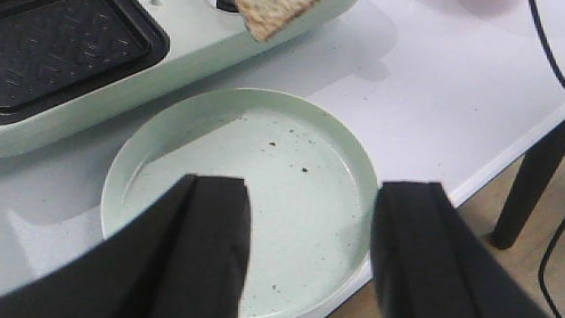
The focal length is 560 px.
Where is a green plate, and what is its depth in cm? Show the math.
Position in the image: (306, 170)
Endpoints: (143, 125), (358, 269)
Apparent size = √((358 - 143)² + (269 - 125)²) = 259 px
Real size ≈ 18.2 cm
Distance from the camera = focal length × real size / apparent size = 560 × 18.2 / 259 = 39.4 cm
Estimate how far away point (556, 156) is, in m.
0.979
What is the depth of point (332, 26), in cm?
53.9
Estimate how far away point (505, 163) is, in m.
0.444
